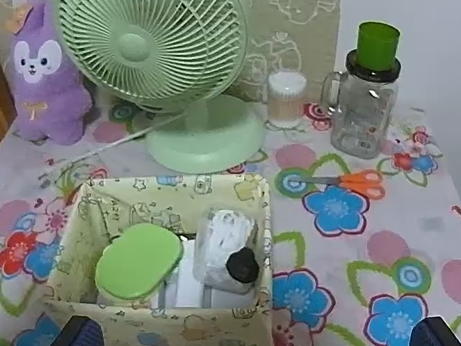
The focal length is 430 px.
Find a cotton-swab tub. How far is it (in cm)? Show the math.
Location: (286, 100)
Opposite edges: (286, 69), (286, 124)
Apparent span = 124 - 69 = 55 px
Physical span: about 8.2 cm
Distance from the camera = focal length * physical span / apparent span = 430 * 8.2 / 55 = 64.1 cm
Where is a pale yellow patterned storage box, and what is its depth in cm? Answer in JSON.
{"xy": [181, 328], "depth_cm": 33.6}
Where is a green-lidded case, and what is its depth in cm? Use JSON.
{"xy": [138, 260], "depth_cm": 41.6}
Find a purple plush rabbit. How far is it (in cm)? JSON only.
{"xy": [46, 74], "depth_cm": 54.4}
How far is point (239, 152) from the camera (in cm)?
58.5
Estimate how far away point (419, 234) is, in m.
0.500
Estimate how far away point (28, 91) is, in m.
0.554
